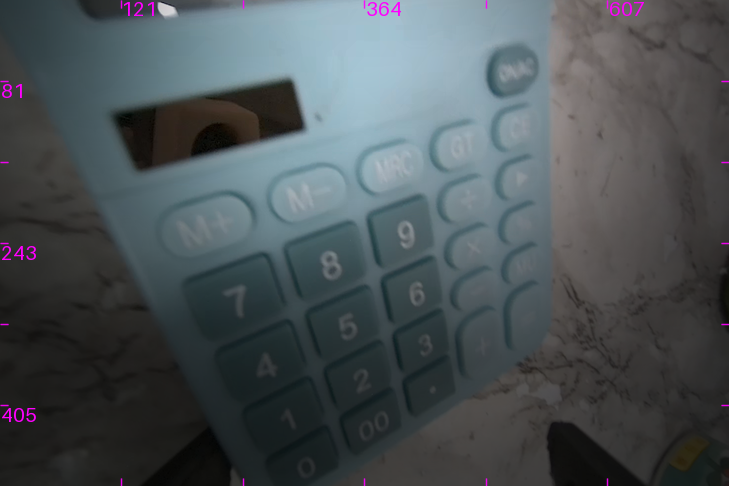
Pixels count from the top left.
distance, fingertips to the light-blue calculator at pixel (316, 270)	5.6 cm
